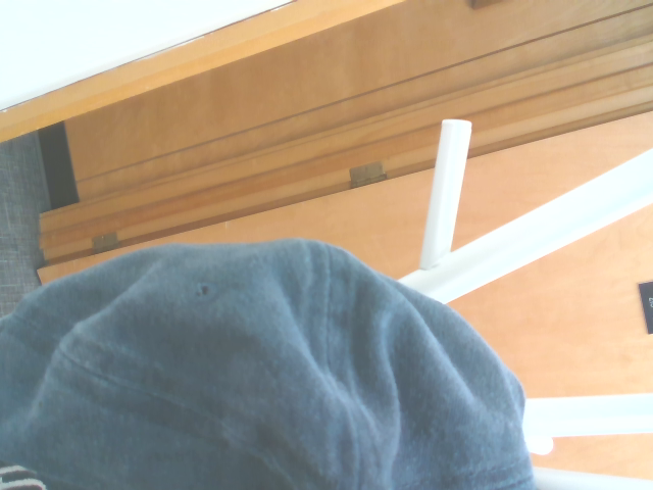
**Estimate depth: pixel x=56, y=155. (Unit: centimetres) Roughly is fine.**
approx. 188 centimetres

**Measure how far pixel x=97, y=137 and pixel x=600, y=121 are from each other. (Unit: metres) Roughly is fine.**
approx. 1.36 metres

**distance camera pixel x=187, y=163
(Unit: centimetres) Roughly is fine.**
approx. 173 centimetres

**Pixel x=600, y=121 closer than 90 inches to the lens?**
yes

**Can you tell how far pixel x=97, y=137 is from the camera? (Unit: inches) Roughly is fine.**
approx. 72 inches

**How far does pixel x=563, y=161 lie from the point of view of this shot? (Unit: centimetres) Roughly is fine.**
approx. 135 centimetres

